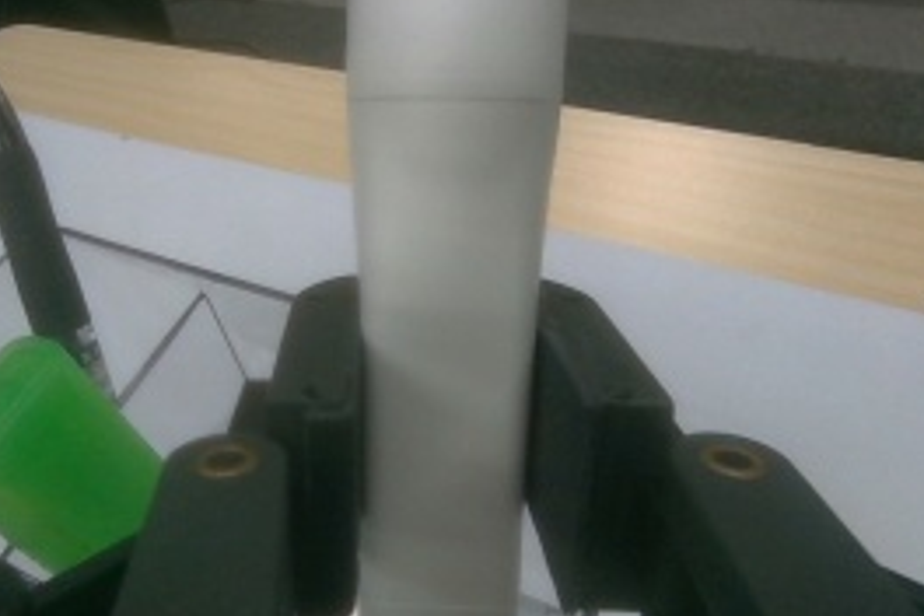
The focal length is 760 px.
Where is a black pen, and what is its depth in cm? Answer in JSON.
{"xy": [29, 229], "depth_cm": 14.9}
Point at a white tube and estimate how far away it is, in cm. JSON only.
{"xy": [460, 218], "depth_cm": 7.8}
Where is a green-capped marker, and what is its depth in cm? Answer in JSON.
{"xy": [40, 449], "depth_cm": 10.6}
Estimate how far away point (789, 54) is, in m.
1.430
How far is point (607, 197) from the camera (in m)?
0.315
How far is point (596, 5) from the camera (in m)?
1.633
